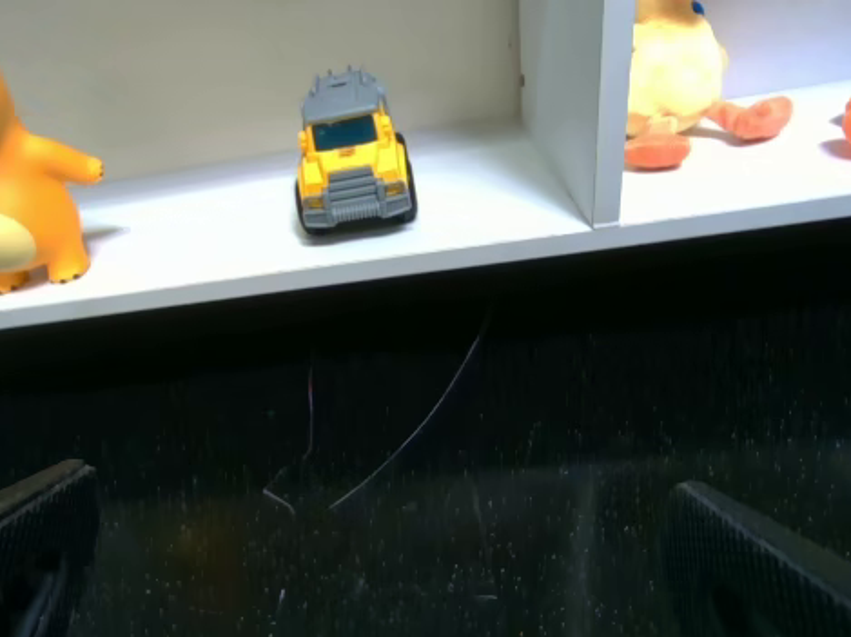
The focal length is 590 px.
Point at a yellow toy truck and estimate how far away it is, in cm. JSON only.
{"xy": [354, 155], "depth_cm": 30.5}
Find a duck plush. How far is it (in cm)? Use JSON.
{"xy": [681, 73], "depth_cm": 32.2}
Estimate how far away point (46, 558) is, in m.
0.08
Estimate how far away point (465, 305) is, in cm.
41.1
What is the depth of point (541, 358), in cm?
35.0
